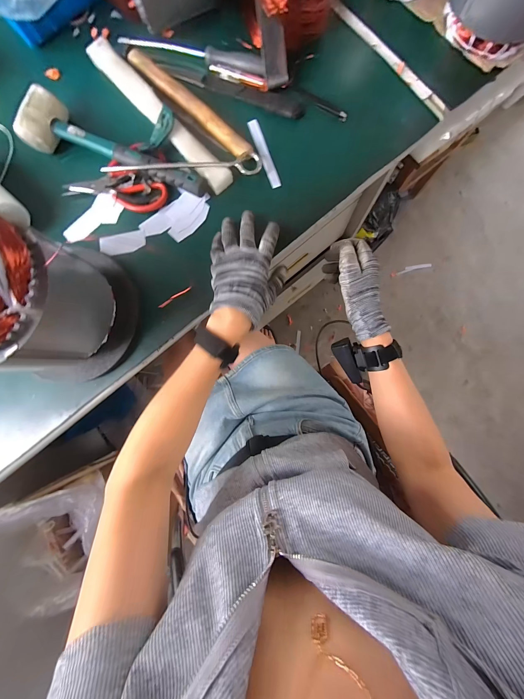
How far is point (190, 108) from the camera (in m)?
0.38
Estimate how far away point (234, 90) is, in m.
0.39
